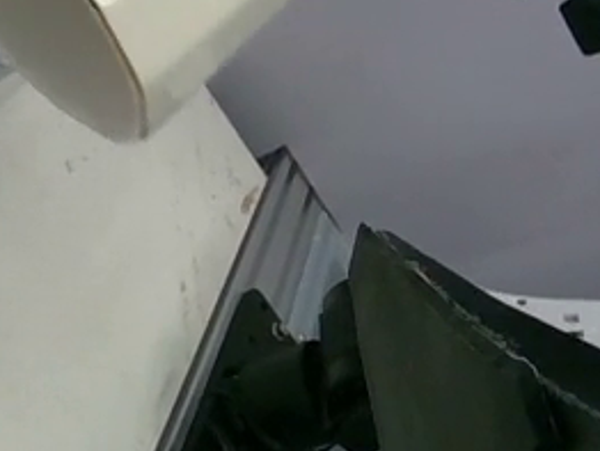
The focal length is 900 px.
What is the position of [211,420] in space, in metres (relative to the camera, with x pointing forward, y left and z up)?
(0.549, 0.055, -0.117)

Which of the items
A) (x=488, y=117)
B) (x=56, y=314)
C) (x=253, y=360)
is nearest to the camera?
(x=56, y=314)

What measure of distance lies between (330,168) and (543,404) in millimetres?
751

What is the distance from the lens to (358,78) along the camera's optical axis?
0.783m

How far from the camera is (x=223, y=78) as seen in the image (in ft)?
2.633

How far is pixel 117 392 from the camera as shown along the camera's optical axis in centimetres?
50.3

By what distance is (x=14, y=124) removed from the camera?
1.655ft

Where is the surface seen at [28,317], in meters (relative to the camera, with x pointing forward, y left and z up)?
(0.459, 0.142, -0.048)

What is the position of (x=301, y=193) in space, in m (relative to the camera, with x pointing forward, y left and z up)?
(0.826, 0.001, 0.030)

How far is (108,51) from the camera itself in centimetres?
16.5

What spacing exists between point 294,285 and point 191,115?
6.38 inches

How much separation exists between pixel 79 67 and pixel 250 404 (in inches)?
15.55

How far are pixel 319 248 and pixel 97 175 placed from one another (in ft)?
0.976

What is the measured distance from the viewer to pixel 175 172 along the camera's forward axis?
0.653 meters

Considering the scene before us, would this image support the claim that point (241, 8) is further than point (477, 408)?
Yes

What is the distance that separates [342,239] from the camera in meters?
0.873

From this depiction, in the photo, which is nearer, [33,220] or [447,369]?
[447,369]

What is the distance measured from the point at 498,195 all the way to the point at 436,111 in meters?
0.098

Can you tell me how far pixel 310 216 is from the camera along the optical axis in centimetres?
82.9

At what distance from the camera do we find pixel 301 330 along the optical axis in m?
0.721

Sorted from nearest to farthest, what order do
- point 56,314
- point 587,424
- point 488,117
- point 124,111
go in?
point 587,424 → point 124,111 → point 56,314 → point 488,117

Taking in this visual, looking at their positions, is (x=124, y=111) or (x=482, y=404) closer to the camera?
(x=482, y=404)

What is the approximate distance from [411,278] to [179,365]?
1.515 ft
